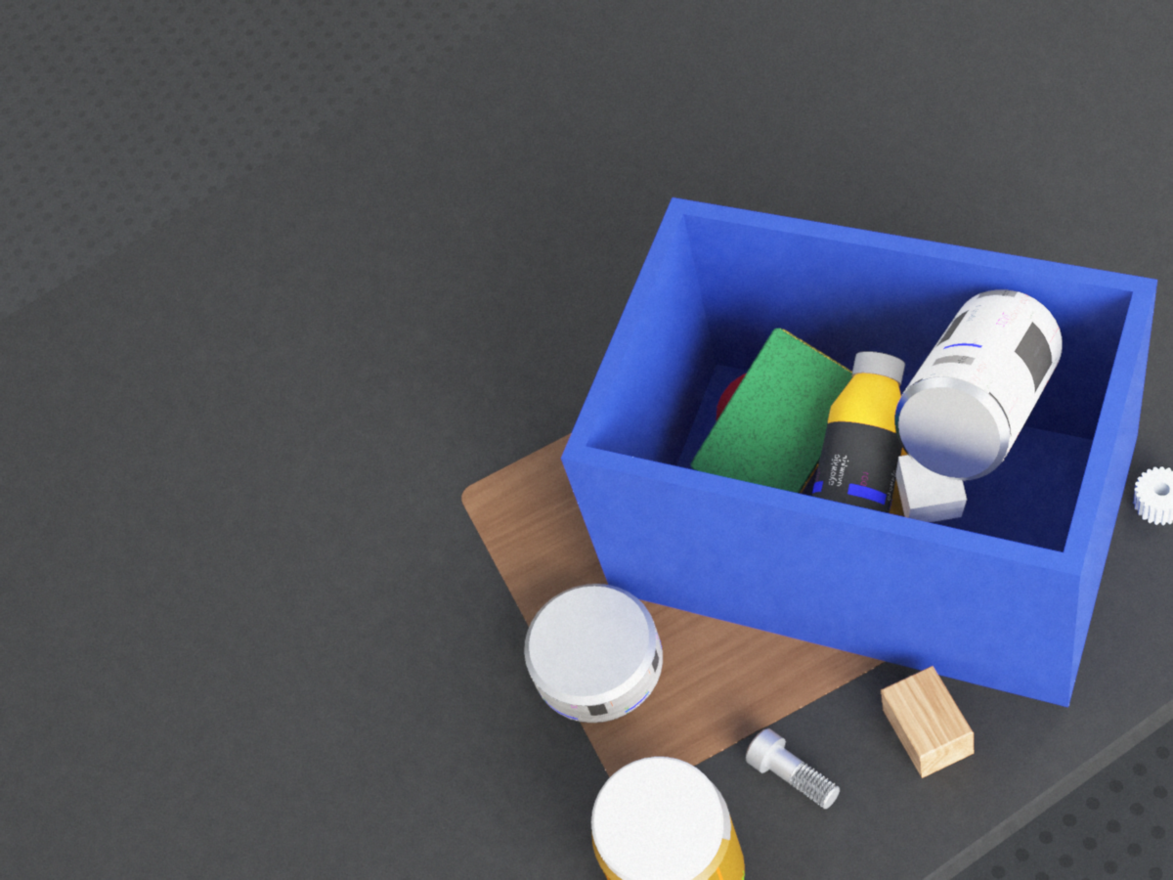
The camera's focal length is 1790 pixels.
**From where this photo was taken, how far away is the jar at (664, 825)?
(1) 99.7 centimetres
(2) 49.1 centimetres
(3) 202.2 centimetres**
1

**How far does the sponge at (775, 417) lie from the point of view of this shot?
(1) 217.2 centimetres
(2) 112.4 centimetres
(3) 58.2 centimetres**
2

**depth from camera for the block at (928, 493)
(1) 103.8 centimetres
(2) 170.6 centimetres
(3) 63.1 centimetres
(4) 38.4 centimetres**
1

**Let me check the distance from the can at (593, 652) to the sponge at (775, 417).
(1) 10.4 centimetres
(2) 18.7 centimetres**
2

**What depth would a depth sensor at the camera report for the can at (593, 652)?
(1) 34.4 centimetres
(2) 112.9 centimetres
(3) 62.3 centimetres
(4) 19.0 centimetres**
2

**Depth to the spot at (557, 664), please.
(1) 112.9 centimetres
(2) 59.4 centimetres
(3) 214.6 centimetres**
1

